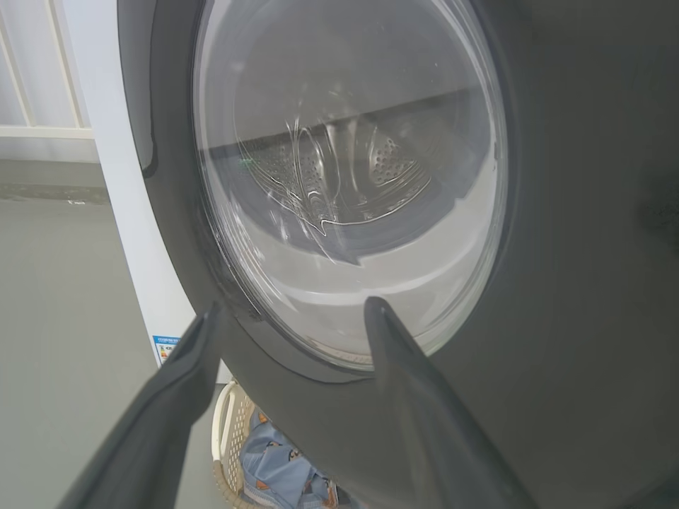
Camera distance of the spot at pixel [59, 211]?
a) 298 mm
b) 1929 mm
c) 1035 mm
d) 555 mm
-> c
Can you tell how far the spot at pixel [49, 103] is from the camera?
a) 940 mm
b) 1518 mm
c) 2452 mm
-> a
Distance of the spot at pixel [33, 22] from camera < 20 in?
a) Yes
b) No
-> b
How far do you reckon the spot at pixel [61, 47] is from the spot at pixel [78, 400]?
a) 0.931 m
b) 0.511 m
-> a
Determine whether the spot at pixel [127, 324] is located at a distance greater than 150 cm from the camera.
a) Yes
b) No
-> b
